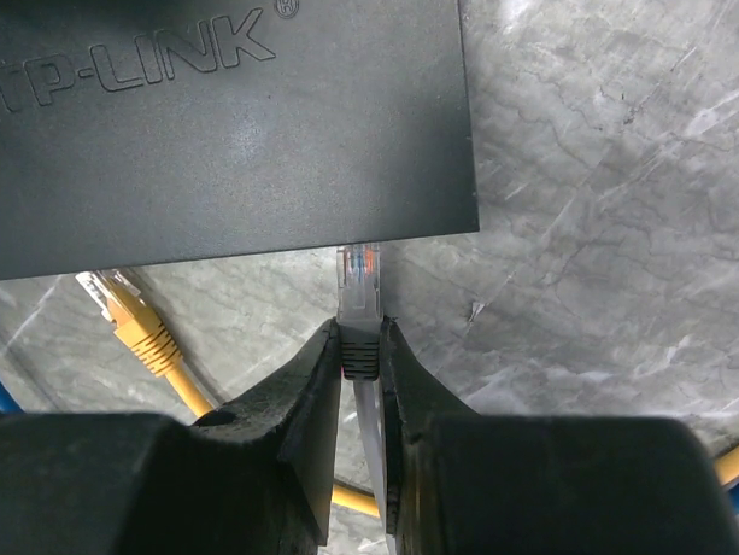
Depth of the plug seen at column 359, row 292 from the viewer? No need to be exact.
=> 14 cm
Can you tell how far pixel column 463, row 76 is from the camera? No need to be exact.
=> 10 cm
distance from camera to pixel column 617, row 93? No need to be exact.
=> 11 cm
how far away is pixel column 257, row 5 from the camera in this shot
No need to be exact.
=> 10 cm
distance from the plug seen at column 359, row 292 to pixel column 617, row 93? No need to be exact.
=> 8 cm
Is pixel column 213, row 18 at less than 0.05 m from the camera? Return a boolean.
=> False
